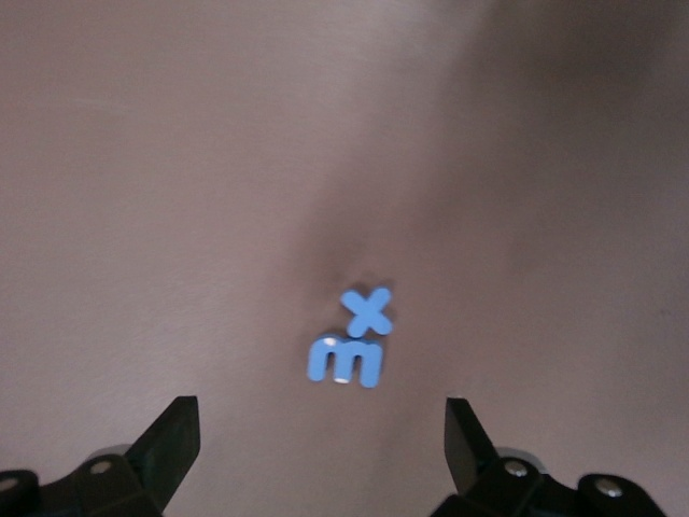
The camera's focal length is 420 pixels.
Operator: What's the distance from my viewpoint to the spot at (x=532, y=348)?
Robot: Seen from the camera, the spot at (x=532, y=348) lies at a depth of 8.7 inches.
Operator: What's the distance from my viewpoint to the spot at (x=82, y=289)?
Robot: Seen from the camera, the spot at (x=82, y=289) lies at a depth of 8.5 inches.
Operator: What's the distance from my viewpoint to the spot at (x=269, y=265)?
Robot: Seen from the camera, the spot at (x=269, y=265) lies at a depth of 8.4 inches.
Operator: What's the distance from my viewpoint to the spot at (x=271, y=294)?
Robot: Seen from the camera, the spot at (x=271, y=294) lies at a depth of 8.5 inches.
